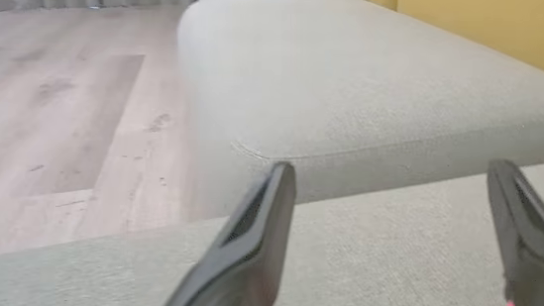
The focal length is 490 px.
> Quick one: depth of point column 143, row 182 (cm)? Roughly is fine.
Approximately 123 cm.
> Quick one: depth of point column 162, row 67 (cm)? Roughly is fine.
Approximately 213 cm.
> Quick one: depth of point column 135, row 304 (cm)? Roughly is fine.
Approximately 28 cm.
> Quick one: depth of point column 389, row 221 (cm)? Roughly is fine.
Approximately 33 cm.
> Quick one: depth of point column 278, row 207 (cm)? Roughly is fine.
Approximately 9 cm.
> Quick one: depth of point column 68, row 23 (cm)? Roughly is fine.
Approximately 301 cm.
